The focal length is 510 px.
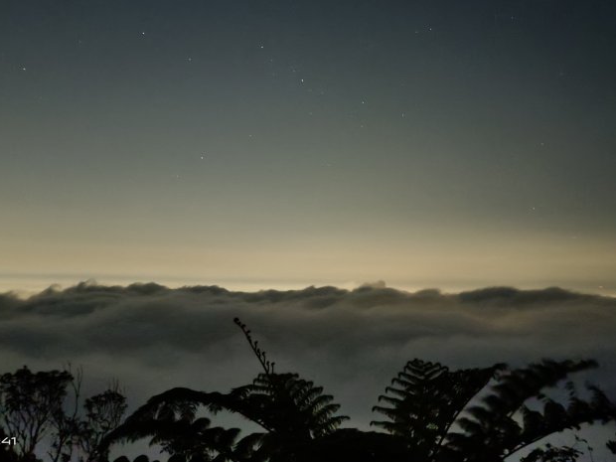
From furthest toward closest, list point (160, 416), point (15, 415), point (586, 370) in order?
point (15, 415), point (160, 416), point (586, 370)

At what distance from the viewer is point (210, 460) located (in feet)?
20.0

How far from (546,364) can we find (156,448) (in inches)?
253

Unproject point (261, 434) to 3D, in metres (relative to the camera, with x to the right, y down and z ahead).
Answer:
(-0.51, 2.40, 6.01)

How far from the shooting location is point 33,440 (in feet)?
89.6

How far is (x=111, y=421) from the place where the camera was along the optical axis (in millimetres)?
28157

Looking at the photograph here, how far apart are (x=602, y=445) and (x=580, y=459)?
0.56 meters

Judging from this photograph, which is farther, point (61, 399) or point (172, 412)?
point (61, 399)

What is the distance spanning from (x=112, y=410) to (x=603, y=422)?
28096 mm

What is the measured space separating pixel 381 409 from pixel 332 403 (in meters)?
0.70

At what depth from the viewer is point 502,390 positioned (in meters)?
4.83

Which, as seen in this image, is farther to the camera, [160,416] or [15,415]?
[15,415]

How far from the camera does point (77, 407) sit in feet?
94.1

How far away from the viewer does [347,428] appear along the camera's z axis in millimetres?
5407

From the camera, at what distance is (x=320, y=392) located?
699cm

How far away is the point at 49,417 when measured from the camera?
27.9m

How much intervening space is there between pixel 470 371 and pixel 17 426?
28.2 m

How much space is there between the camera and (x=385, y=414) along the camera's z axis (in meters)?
6.74

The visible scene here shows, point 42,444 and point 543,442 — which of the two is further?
point 42,444

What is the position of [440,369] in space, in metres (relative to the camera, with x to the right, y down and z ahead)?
(1.83, 1.92, 6.74)

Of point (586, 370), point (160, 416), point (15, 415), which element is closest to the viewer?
point (586, 370)

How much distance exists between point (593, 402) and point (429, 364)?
241cm

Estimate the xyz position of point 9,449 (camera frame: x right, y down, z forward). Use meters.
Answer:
(-4.60, 3.46, 8.61)
